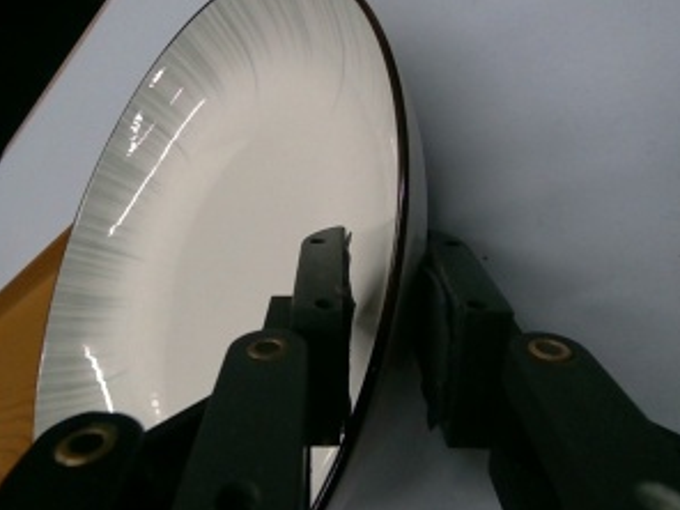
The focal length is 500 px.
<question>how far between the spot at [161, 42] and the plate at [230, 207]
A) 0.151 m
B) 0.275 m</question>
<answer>A)</answer>
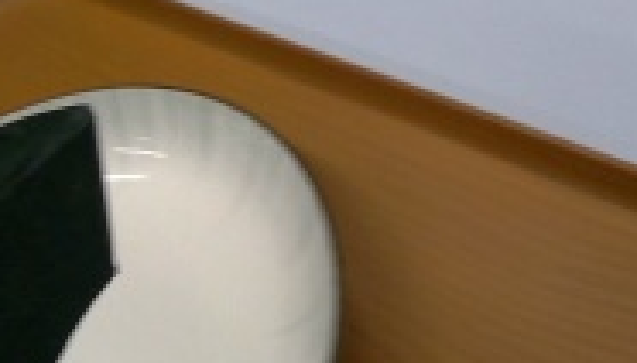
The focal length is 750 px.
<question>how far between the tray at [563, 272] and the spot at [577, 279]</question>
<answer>0.004 m</answer>
